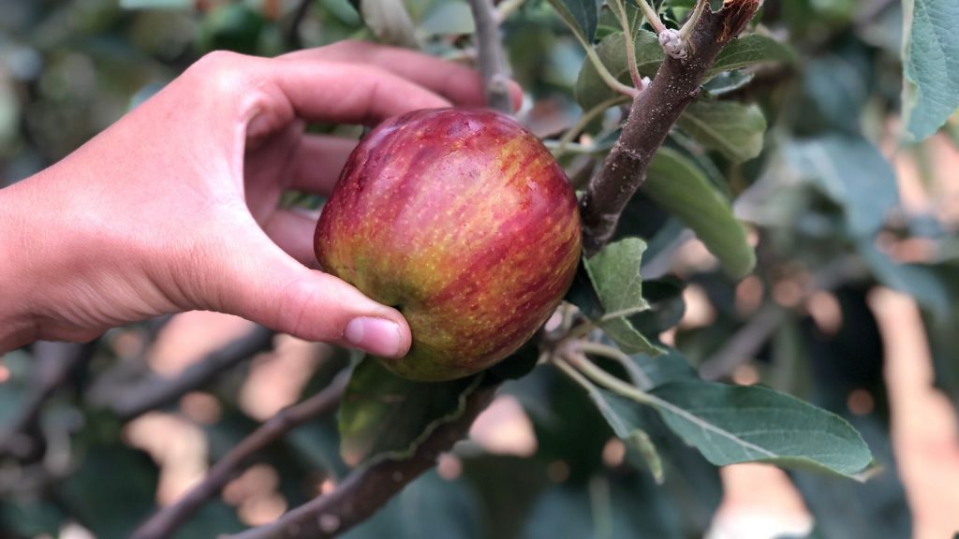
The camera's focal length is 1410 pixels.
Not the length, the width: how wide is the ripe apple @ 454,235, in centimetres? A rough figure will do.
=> 7
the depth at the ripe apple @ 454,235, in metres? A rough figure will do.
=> 0.39
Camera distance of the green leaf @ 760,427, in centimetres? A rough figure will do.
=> 44
